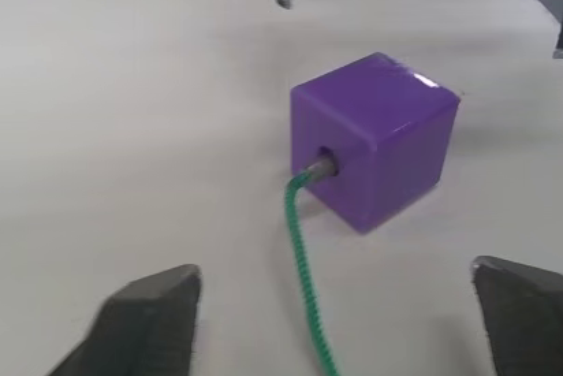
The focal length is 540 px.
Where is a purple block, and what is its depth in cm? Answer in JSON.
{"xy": [376, 114], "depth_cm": 12.6}
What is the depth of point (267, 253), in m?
0.132
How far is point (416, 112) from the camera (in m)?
0.126
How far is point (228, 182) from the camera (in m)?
0.151
